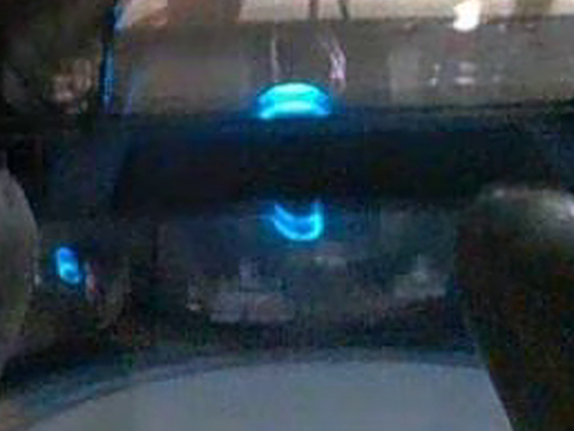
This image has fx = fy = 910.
- Tell me the distance from the viewpoint to the point at (474,295). Report lengths in metres. Use a full sentence.
- The depth of the point at (474,295) is 0.106 m.
- Work out which of the point at (338,302) and the point at (508,374) is closer to the camera. Use a full sentence.
- Of the point at (338,302) and the point at (508,374), the camera is closer to the point at (508,374).
- The point at (79,68) is how far from the point at (36,56)? Report lengths in metres. Use a full sentence.
- From the point at (36,56) to the point at (79,68) it is 0.024 m.
- distance camera the point at (79,68)
Report lengths in metres. Use a full sentence.
- Along the camera's viewing axis, the point at (79,68) is 0.476 m out.
- What's the depth of the point at (74,39) in this frame? Report lengths in metres. Use a full sentence.
- The distance from the camera to the point at (74,39) comes out to 0.466 m.
- How much distance separates the camera from the point at (36,56)? Report lengths in metres. Use a full sentence.
- The distance from the camera to the point at (36,56) is 0.464 m.
- How far does the point at (68,170) lie from the point of view of this shot? Report lengths in metres. Use a full sentence.
- In this image, the depth of the point at (68,170) is roughly 0.489 m.
